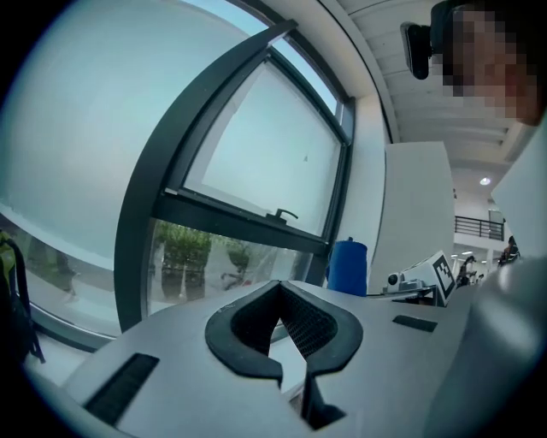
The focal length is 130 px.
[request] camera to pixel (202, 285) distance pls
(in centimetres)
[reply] 46.8 centimetres
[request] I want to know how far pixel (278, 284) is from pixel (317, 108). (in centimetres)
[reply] 92.7 centimetres
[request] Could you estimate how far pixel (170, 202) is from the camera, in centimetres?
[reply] 29.2 centimetres
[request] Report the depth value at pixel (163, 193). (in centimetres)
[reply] 27.6 centimetres
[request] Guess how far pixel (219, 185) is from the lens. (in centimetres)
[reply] 42.5 centimetres
